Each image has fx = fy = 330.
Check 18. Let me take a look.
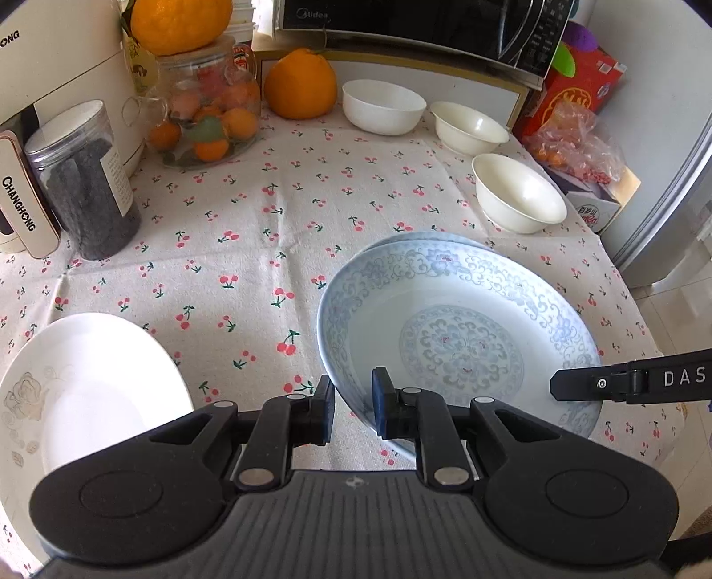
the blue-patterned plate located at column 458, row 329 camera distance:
8.0in.
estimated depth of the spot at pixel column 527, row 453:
2.5in.
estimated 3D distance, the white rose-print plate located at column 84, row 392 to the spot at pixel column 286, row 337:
5.9in.
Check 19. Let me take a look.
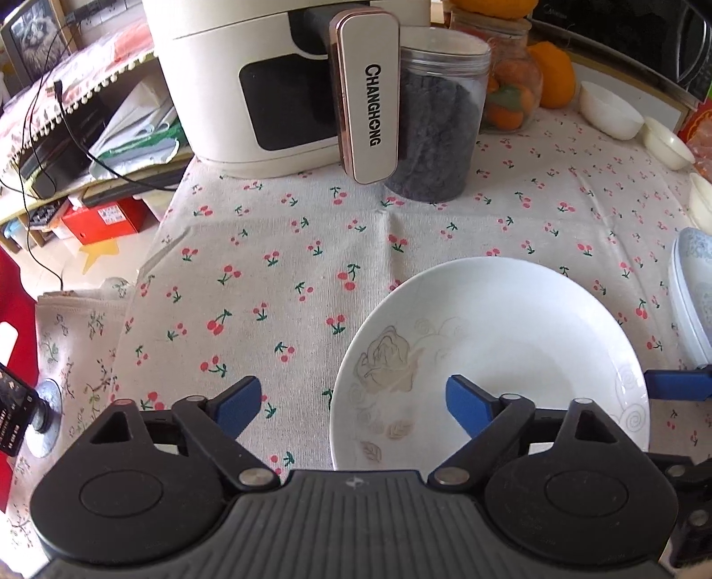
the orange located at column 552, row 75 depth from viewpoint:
11.4in.
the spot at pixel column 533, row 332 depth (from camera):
6.8in.
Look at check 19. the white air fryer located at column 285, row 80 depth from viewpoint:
7.0in.
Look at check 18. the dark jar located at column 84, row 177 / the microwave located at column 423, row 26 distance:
17.5in.
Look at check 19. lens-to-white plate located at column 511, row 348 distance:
6.8in.
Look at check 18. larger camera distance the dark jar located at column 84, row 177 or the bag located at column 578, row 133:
The bag.
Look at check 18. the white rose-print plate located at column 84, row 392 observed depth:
6.3in.
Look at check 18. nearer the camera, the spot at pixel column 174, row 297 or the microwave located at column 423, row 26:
The spot at pixel column 174, row 297.
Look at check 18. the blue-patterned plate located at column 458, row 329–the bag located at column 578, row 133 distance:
27.5in.
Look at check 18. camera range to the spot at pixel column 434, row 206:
12.5in.
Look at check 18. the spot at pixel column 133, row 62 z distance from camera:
10.3in.
